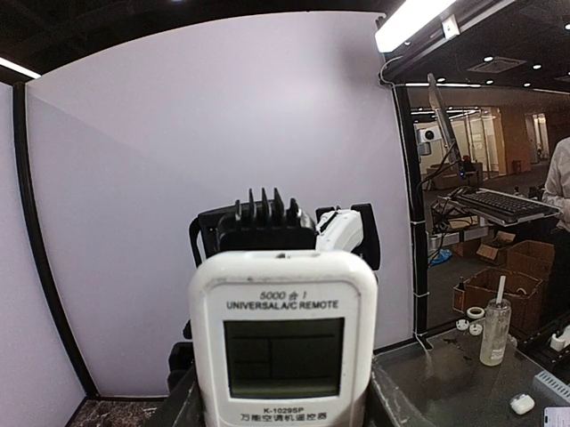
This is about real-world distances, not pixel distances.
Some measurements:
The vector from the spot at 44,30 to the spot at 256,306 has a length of 335.6 cm.
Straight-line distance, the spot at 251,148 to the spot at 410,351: 68.2 cm.
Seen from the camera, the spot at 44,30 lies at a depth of 191.1 cm.
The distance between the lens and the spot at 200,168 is 68.5 cm.
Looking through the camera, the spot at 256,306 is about 7.4 cm away.
